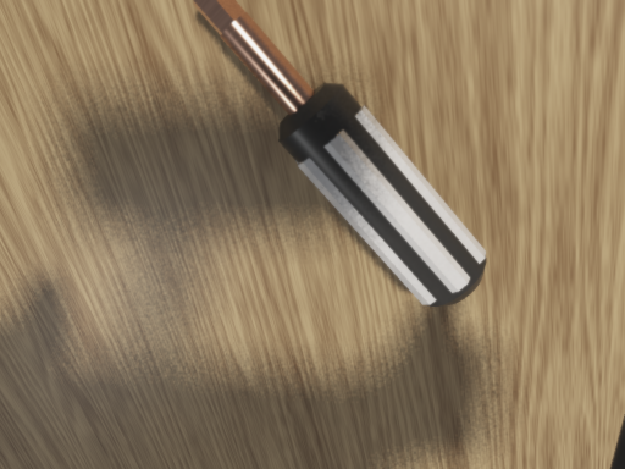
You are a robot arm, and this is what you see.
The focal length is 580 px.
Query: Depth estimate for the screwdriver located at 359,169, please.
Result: Roughly 13.7 cm.
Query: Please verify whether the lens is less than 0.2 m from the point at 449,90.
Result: Yes.
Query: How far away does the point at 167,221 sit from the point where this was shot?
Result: Its depth is about 18.3 cm.
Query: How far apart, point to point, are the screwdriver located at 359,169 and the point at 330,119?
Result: Around 1.3 cm.
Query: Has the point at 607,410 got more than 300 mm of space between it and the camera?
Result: No.
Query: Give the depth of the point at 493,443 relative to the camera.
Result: Close to 20.1 cm.
